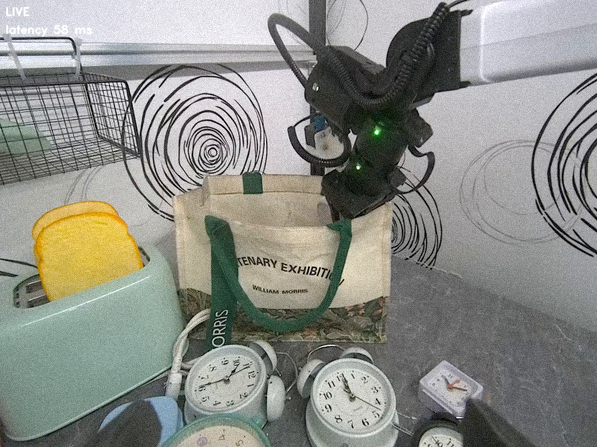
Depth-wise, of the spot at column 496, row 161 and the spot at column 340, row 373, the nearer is the spot at column 340, row 373.
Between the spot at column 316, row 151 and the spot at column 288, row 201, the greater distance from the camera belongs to the spot at column 288, row 201.
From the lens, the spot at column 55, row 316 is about 0.385 metres away.
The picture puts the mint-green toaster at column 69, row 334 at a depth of 0.396 metres.
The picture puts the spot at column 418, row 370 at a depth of 0.488 metres.
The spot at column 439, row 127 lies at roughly 0.680 metres from the camera.
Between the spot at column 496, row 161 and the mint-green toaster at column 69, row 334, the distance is 0.726 metres.
